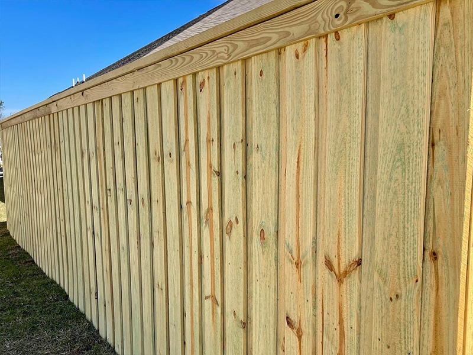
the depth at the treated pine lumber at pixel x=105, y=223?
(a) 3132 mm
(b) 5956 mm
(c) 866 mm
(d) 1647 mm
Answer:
a
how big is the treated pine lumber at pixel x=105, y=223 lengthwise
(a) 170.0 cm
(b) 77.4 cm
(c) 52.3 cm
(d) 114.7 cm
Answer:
a
